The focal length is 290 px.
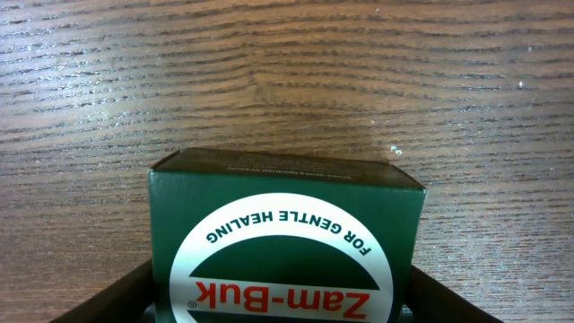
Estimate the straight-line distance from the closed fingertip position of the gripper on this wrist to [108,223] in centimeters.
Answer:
6.0

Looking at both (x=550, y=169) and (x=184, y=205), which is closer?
(x=184, y=205)

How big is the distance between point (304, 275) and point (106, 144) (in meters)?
0.072

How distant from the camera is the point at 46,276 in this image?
0.336 ft

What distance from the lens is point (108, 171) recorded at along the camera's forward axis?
3.65 inches

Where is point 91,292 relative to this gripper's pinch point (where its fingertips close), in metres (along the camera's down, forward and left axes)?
(0.013, 0.009, 0.069)

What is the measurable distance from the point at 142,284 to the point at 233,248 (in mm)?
25

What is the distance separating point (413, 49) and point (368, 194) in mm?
45

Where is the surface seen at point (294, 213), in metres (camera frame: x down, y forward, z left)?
(0.012, 0.068, -0.002)

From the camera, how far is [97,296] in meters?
0.063

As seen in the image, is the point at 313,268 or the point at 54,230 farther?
the point at 54,230

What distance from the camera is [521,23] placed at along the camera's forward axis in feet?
0.261

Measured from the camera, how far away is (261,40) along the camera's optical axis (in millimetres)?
82

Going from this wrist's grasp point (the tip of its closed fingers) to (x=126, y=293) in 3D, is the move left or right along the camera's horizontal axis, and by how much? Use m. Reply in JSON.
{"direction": "left", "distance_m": 0.036}

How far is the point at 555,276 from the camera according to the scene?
3.82 inches

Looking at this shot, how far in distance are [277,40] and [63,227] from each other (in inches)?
3.69

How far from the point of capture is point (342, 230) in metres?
0.069

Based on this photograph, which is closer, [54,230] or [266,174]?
[266,174]

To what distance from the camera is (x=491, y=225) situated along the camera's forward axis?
9.3 cm

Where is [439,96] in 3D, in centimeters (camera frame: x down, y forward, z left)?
(-1.9, 8.5, -4.5)

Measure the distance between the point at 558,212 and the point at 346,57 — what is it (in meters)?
0.084

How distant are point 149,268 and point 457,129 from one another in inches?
3.79

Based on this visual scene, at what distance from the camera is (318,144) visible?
8.9 centimetres

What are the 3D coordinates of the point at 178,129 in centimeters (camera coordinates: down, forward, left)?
(-0.9, 8.9, 3.3)
